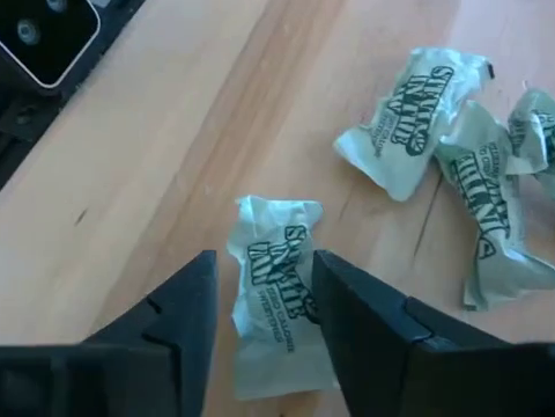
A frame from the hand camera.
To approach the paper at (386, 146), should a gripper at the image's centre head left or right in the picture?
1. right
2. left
1

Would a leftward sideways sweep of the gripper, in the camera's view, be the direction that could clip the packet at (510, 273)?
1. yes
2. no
2

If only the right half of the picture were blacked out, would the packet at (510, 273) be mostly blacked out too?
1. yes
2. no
1

